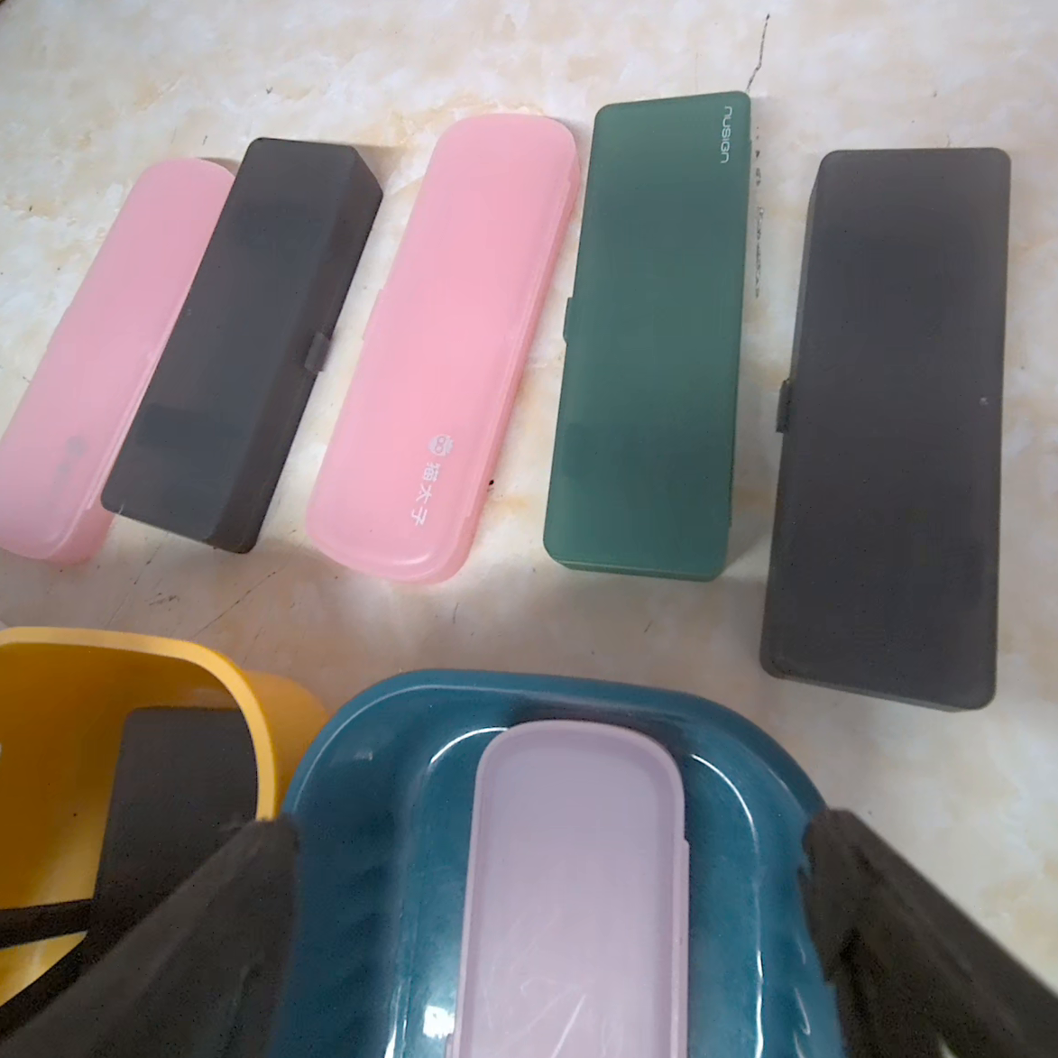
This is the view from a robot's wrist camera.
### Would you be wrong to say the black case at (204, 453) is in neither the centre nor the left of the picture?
yes

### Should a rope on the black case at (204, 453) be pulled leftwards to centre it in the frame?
no

